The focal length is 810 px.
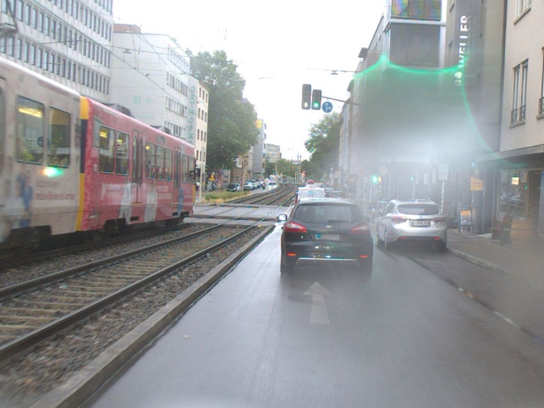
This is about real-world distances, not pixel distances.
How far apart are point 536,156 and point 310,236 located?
30.2 feet

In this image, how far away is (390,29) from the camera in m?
61.2

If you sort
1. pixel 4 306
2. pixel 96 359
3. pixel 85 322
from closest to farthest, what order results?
pixel 96 359
pixel 85 322
pixel 4 306

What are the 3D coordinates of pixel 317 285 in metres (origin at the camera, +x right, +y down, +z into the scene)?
(0.81, 1.38, 14.26)

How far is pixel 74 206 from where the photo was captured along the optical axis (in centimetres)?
1774

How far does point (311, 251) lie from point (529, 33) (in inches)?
566

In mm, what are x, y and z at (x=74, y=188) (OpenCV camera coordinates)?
(-4248, -321, 17710)

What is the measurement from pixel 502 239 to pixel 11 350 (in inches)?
880

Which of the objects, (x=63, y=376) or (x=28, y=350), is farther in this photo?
(x=28, y=350)

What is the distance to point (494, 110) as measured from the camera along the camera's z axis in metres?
29.6

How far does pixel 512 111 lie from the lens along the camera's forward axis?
27.8 meters

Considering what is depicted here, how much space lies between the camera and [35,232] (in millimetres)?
16351

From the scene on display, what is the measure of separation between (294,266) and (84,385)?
874 cm

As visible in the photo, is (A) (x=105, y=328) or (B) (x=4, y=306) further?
(B) (x=4, y=306)

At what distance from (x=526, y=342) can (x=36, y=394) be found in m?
5.41

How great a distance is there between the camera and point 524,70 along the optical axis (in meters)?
26.4

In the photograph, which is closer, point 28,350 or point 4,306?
point 28,350

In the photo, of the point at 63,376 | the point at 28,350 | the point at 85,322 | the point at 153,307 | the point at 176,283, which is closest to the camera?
the point at 63,376

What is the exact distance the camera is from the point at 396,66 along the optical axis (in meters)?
60.7

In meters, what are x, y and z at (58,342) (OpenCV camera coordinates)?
(-2.16, 1.34, 8.40)

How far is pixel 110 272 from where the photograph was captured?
16.1 metres

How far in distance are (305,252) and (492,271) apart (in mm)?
5535

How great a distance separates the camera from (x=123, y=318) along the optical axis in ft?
32.8
